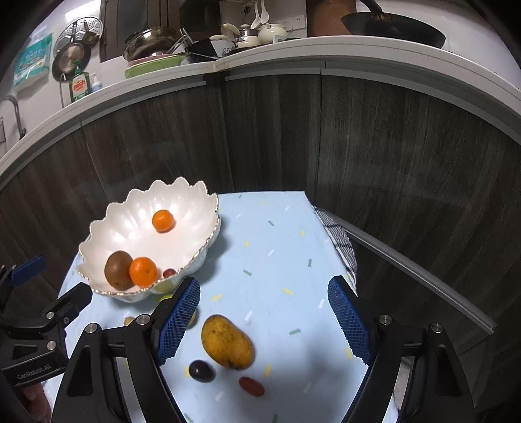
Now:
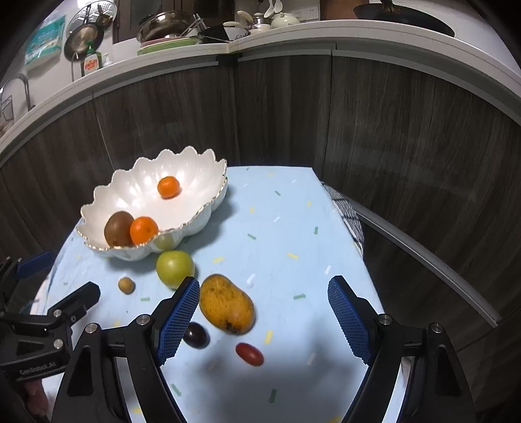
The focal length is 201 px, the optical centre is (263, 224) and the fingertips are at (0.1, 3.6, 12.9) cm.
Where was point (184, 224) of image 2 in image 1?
[181, 268]
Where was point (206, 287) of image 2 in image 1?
[208, 329]
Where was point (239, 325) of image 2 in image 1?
[240, 364]
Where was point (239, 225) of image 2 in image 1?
[235, 260]
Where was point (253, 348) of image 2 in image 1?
[254, 381]
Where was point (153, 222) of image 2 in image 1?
[151, 263]
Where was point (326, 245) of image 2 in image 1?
[319, 277]
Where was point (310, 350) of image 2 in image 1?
[307, 379]
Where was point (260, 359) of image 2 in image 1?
[261, 390]
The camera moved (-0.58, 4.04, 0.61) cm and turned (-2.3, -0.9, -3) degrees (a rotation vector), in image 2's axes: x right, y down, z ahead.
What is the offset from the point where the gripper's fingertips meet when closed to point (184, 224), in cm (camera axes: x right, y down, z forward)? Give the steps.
Same point in image 1: (181, 268)
Lens distortion: too large to triangulate
Depth by eye ≈ 22.9 cm
Right of the camera ≈ -9.5 cm
Down from the camera ≈ 0.0 cm
Offset = (right, down, depth) - fingertips = (-9.5, 0.0, 22.9) - (0.1, 3.6, 12.9) = (-9.6, -3.6, 10.0) cm
Would the fingertips close on that exact spot? no
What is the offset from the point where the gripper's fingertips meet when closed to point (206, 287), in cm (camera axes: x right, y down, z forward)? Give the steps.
Same point in image 1: (208, 329)
Lens distortion: too large to triangulate
Depth by eye ≈ 19.8 cm
Right of the camera ≈ -5.9 cm
Down from the camera ≈ 6.6 cm
Offset = (right, down, depth) - fingertips = (-5.9, 6.6, 19.8) - (0.1, 3.6, 12.9) = (-6.0, 3.0, 6.9) cm
Would the fingertips close on that exact spot? no
